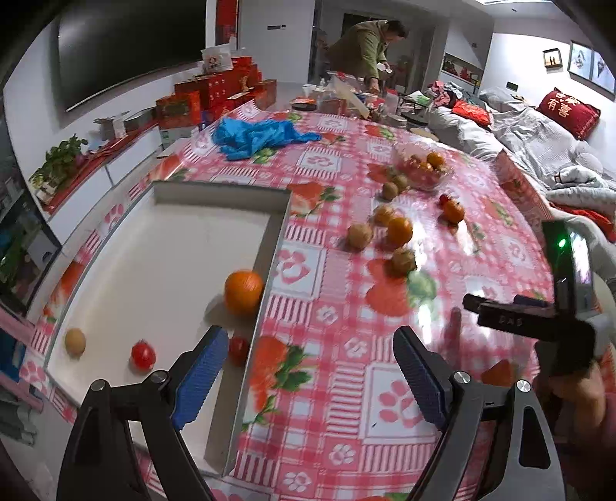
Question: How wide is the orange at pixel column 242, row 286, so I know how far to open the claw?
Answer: 3.1 cm

